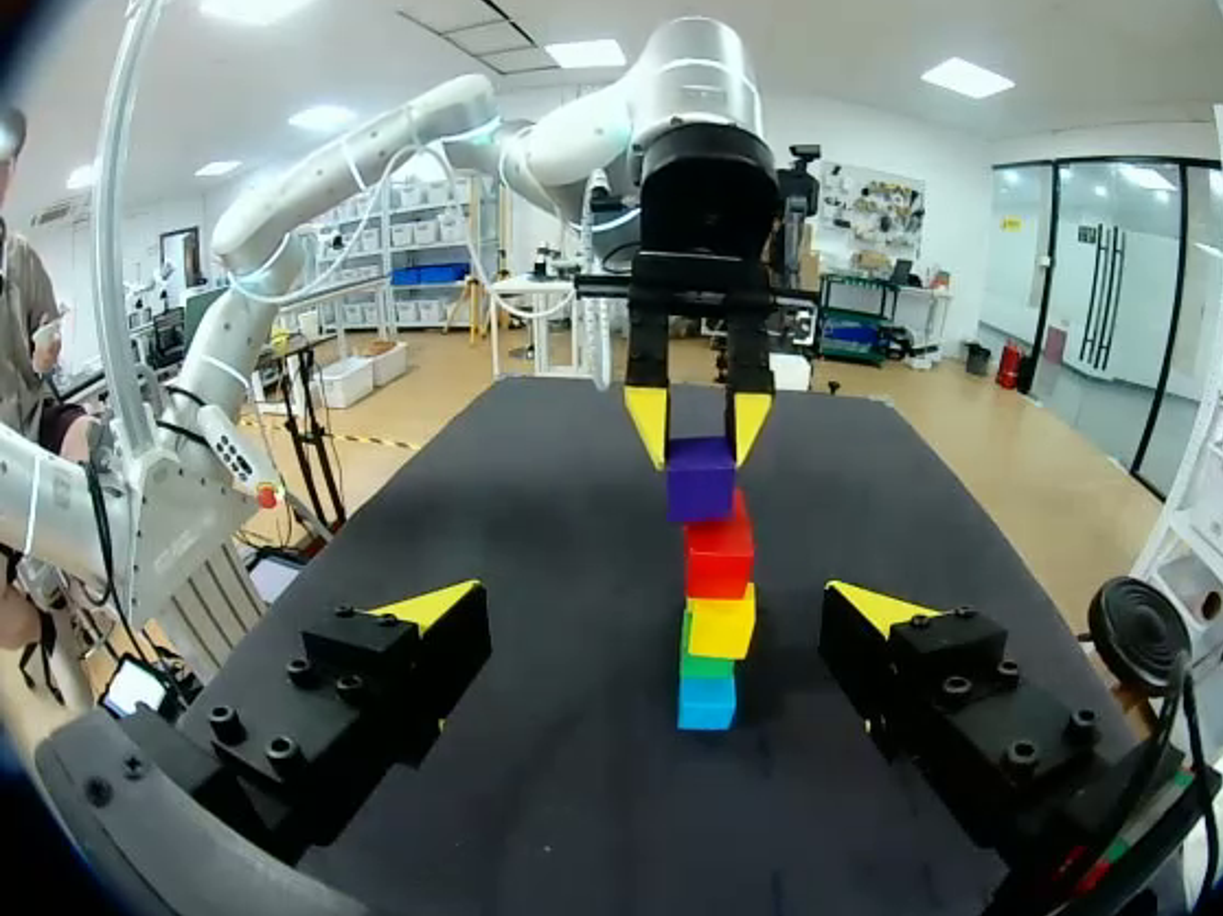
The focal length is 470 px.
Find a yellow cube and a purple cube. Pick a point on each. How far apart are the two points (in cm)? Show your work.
Yellow cube: at (724, 623), depth ~ 20.8 cm
Purple cube: at (698, 463), depth ~ 21.0 cm
Offset in the image plane ~ 7.9 cm
Depth offset = 21.0 - 20.8 = 0.2 cm
Total distance = sqrt(offset in the image plane**2 + depth offset**2) = sqrt(7.9**2 + 0.2**2) = 7.9 cm
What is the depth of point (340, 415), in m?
2.386
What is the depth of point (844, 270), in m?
4.147
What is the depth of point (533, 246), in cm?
416.1
